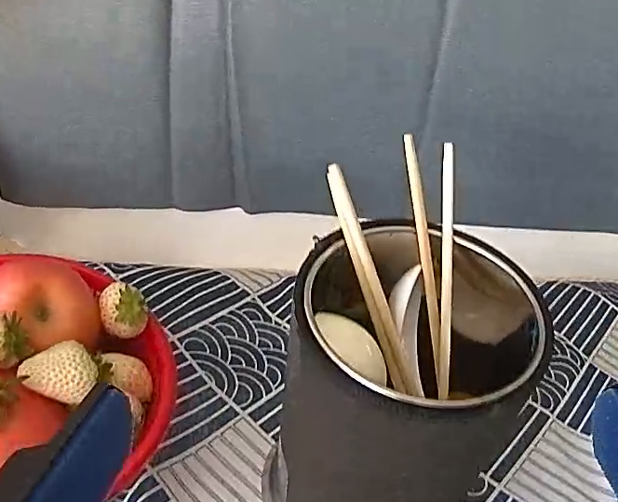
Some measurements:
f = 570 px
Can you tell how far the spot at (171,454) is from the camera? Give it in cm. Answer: 32.1 centimetres.
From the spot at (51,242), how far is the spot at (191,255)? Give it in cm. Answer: 14.1 centimetres.
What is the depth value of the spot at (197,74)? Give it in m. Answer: 0.416 metres.
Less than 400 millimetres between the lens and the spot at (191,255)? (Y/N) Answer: N.
